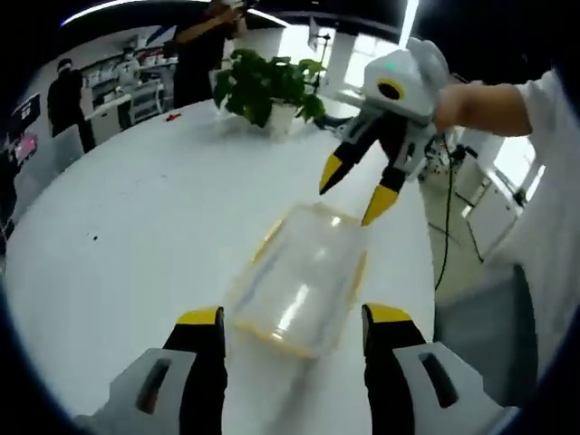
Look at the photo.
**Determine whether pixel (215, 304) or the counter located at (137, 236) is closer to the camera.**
pixel (215, 304)

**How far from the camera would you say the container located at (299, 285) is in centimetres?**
24.7 cm

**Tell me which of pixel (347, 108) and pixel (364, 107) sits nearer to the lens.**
pixel (364, 107)

